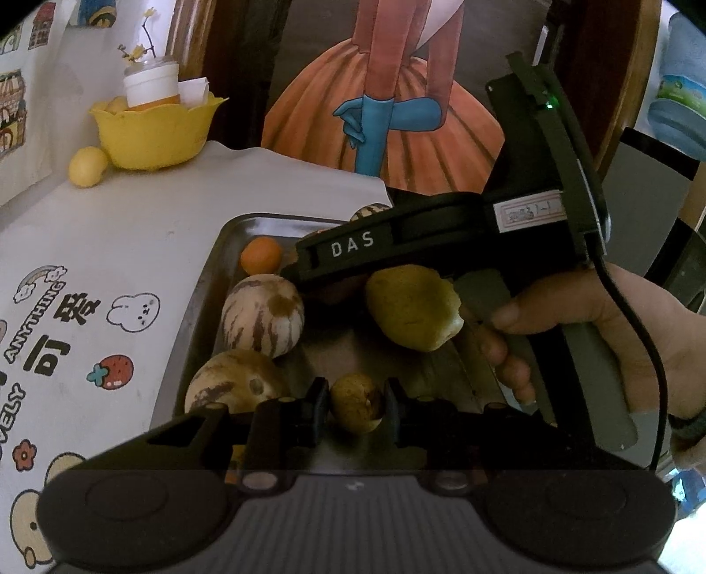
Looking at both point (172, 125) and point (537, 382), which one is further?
point (172, 125)

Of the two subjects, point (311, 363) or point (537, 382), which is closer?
point (537, 382)

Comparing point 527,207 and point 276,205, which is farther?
point 276,205

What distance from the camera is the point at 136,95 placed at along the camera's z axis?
29.4 centimetres

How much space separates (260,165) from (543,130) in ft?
1.492

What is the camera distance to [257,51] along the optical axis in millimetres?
545

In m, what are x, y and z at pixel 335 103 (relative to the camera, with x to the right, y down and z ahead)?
(-0.047, -0.465, 0.651)

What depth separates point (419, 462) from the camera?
0.161 meters

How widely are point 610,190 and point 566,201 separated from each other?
27.26 inches

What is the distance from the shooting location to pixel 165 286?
0.217 m

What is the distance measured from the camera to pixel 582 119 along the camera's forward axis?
21.88 inches

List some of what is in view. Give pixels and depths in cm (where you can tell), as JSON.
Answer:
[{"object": "small orange", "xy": [260, 255], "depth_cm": 23.4}, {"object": "small brown-yellow fruit", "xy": [356, 399], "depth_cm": 13.4}, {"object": "steel tray", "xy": [207, 274], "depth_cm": 22.1}, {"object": "lemon", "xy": [87, 165]}, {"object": "yellow bowl", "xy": [154, 132], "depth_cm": 31.3}]

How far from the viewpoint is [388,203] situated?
45.5 cm

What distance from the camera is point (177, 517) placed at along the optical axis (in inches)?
1.69

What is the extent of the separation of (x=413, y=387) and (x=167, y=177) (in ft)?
1.305

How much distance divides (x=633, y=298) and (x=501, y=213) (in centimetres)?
7.2

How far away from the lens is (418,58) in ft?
1.911

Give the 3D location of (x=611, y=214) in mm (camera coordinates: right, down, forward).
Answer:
(545, -195, 522)
